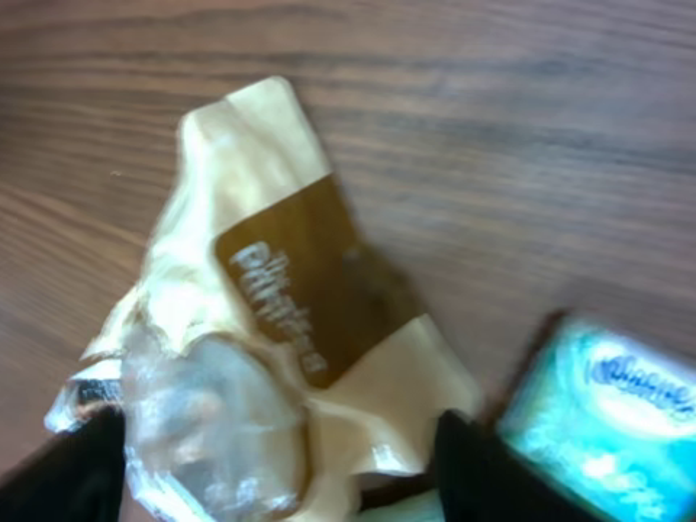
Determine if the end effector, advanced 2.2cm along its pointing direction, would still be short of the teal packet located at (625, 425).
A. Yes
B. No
A
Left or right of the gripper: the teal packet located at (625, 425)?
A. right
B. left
A
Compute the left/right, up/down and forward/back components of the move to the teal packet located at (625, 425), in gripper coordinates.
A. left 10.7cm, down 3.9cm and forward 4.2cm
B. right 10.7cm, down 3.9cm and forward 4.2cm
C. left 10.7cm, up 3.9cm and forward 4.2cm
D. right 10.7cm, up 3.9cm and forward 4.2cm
B
